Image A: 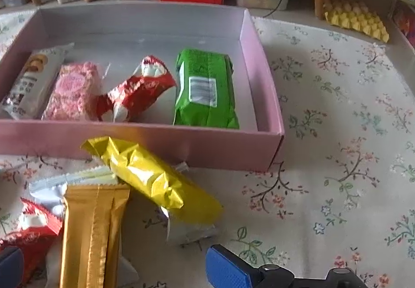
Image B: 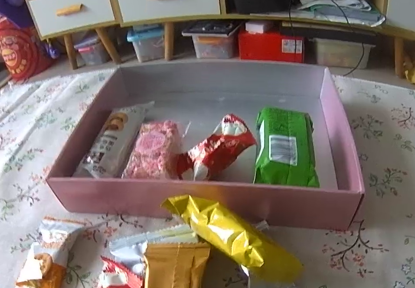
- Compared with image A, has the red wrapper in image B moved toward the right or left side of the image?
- right
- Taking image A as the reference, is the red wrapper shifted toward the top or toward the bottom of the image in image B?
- toward the bottom
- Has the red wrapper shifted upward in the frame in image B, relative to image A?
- no
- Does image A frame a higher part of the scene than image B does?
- no
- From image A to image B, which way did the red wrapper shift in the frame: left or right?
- right
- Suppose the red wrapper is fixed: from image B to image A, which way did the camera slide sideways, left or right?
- right
